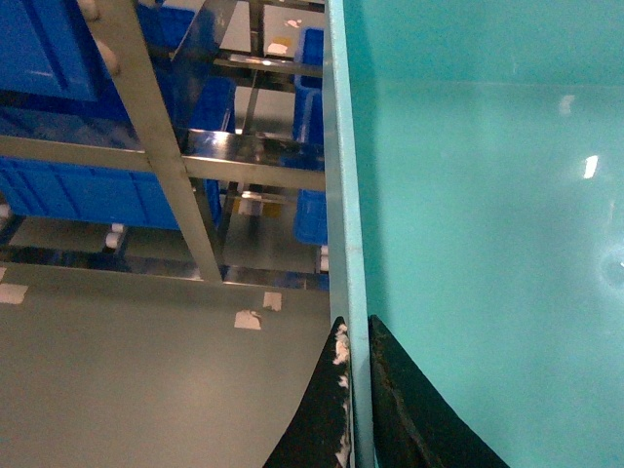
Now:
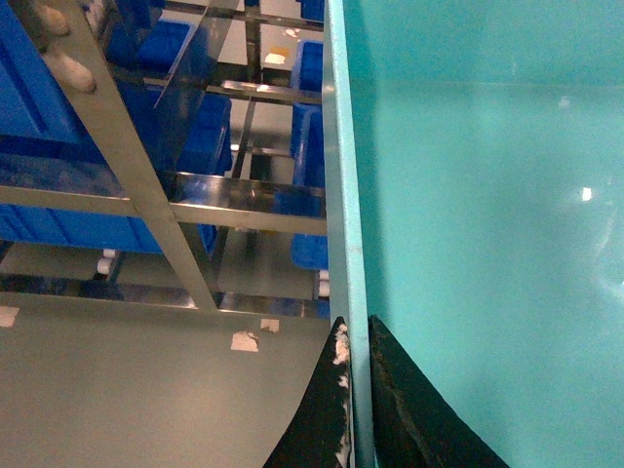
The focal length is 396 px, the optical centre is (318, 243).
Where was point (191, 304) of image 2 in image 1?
[197, 276]
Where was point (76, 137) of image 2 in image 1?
[94, 95]
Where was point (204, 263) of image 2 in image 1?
[211, 232]
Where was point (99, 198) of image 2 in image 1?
[116, 150]
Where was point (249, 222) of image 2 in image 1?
[255, 177]
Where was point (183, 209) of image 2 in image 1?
[195, 162]
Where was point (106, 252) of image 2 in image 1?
[114, 226]
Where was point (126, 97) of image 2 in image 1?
[147, 42]
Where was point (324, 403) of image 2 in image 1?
on the gripper
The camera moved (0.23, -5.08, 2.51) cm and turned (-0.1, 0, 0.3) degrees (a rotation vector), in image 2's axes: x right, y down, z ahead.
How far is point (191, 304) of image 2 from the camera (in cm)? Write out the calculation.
In image 1: (197, 276)
Lens distortion: small
With the camera's turn undone = (197, 276) rotated by (0.1, 0, -0.3) degrees = (197, 276)
Shift in y = 276 - 304 = -28 px
Pixels from centre = 276 - 243 = 33 px
Depth = (focal length * move down - pixels from centre * move ahead) / shift = (396 * (-5.08) - 33 * 2.51) / (-28) = (-2011.68 - 82.83) / (-28) = -2094.51 / (-28) = 74.8 cm
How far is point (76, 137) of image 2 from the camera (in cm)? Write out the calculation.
In image 1: (94, 95)
Lens distortion: small
With the camera's turn undone = (94, 95) rotated by (0.1, 0, -0.3) degrees = (93, 95)
Shift in y = 95 - 137 = -42 px
Pixels from centre = 95 - 243 = -148 px
Depth = (focal length * move down - pixels from centre * move ahead) / shift = (396 * (-5.08) - (-148) * 2.51) / (-42) = (-2011.68 - (-371.48)) / (-42) = -1640.2 / (-42) = 39.1 cm
